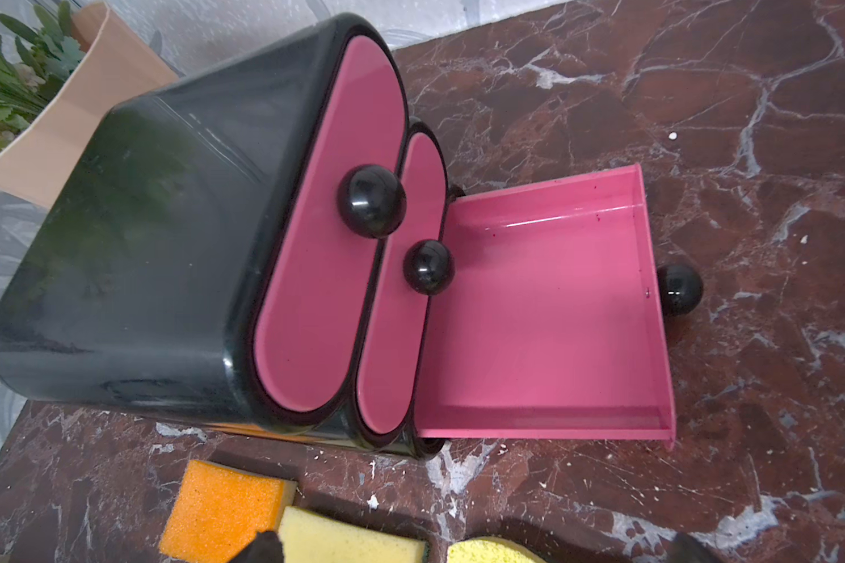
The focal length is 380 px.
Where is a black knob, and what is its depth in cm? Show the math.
Pixel: (371, 189)
Endpoints: (339, 199), (405, 203)
Apparent size = √((405 - 339)² + (203 - 199)²) = 66 px
Actual size ≈ 2.9 cm
Distance = focal length × actual size / apparent size = 380 × 2.9 / 66 = 16.7 cm
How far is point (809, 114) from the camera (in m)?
0.27
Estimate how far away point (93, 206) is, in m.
0.20
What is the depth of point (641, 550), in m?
0.22
